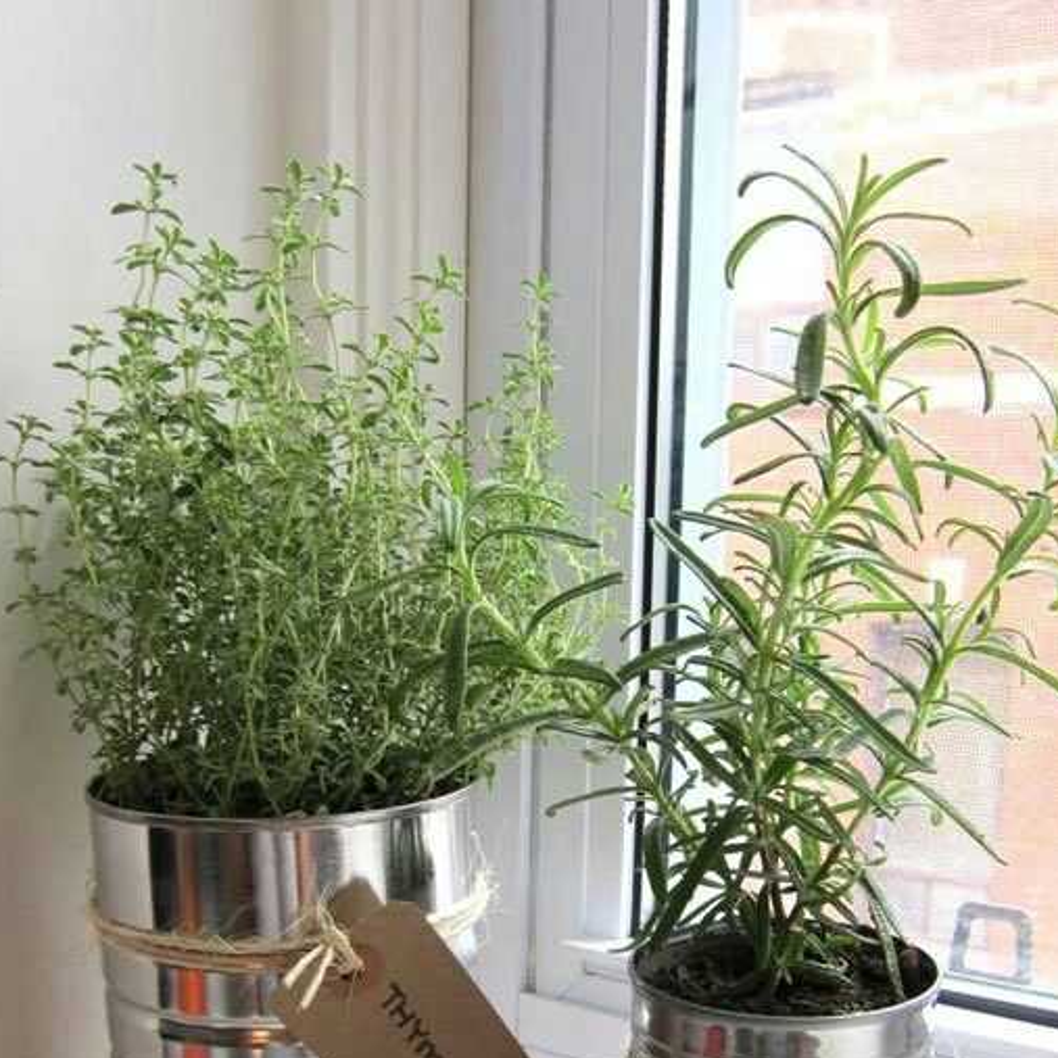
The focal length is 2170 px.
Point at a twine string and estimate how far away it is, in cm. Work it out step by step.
Position in the image: (276, 952)
Endpoints: (105, 944), (481, 919)
Span in the image = √((481 - 105)² + (944 - 919)²) = 377 px
Real span ≈ 9.7 cm
Distance = focal length · real span / span in the image = 2170 · 9.7 / 377 = 55.8 cm
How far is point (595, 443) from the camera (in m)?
0.704
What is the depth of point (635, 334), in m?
0.689
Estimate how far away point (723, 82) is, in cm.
68.4
